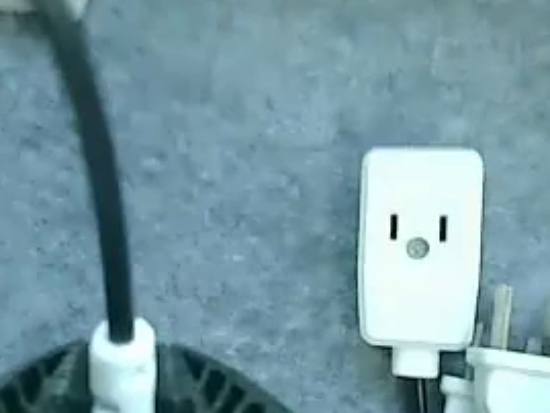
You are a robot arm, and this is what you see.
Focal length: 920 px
The camera is staying still. Which way should the larger white plug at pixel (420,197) move so it's centred from side to side in the photo?
=> left
Robot gripper fingers open to 4.1 cm: is the larger white plug too wide to fit between them? (yes/no)
=> no
